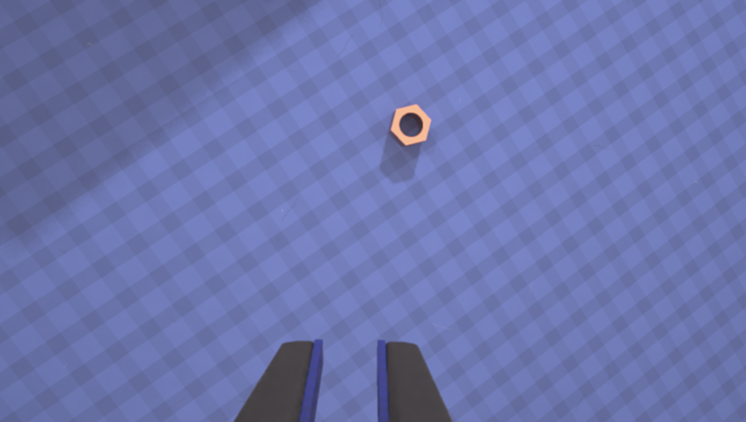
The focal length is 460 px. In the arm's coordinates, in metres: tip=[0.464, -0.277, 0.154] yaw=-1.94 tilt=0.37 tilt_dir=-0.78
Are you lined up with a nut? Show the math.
Nut: at (420, 120)
Spot straight below the gripper: (325, 277)
Offset right in the picture ≈ 0.041 m
Offset up in the picture ≈ 0.071 m
Picture right, in the arm's axes = (cos(yaw), sin(yaw)) = (cos(-1.94), sin(-1.94)) = (-0.361, -0.933)
Picture up, in the arm's axes = (-sin(yaw), cos(yaw)) = (0.933, -0.361)
Move = offset right × picture right + offset up × picture up = 0.041 × (-0.361, -0.933) + 0.071 × (0.933, -0.361) = (0.051, -0.064) m
Goal = tip + move = (0.464, -0.277) + (0.051, -0.064) = (0.515, -0.341) m
Length of the move = √(0.051² + (-0.064)²) = 0.082 m
Lined up (within 0.02 m)? 0.082 ≥ 0.02, so no
